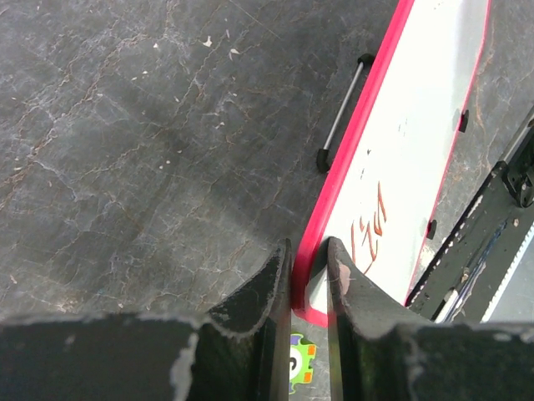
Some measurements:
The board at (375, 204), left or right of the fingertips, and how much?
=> 1.3 inches right.
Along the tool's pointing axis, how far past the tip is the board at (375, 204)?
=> Around 1.5 inches.
